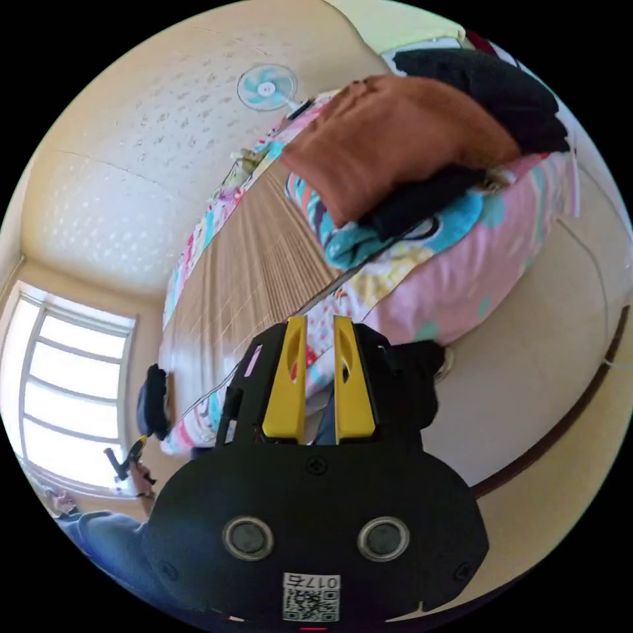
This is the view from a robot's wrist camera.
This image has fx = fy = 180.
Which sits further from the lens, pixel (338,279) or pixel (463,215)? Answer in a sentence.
It would be pixel (338,279).
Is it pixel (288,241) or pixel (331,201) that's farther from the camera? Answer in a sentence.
Pixel (288,241), it's more distant.
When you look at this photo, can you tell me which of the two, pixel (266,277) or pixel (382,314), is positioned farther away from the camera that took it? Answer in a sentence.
It would be pixel (266,277).
